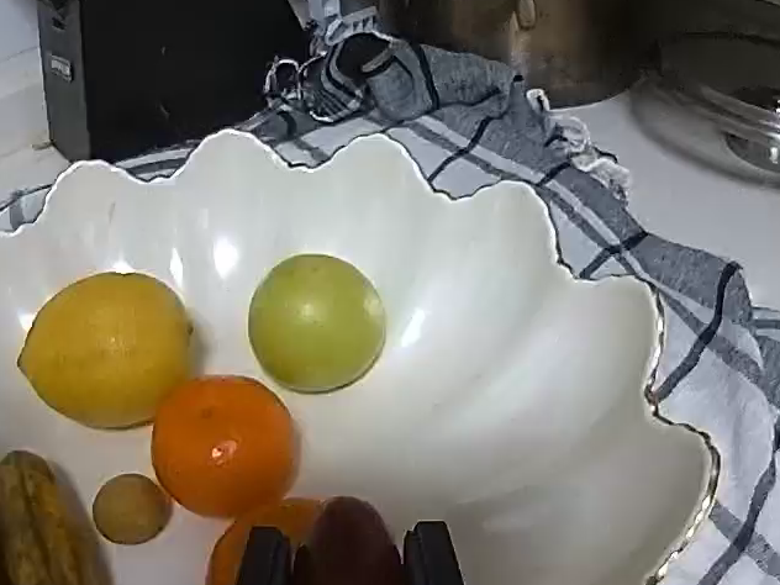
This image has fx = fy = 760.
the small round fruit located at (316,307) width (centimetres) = 4.8
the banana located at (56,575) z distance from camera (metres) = 0.193
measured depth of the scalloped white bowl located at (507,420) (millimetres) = 244
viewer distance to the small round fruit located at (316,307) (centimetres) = 25.5
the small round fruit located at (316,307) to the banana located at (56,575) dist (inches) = 4.7
